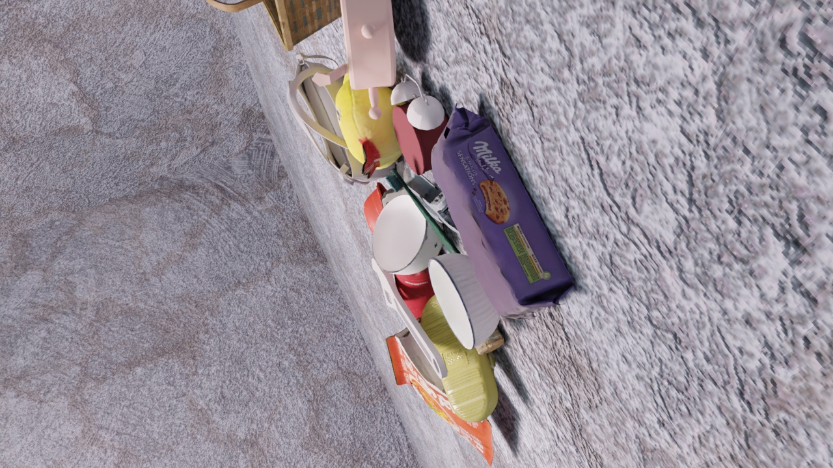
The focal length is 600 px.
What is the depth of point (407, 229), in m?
0.812
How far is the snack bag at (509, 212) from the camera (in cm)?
57.2
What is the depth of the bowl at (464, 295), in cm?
71.8
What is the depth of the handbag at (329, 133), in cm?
85.8
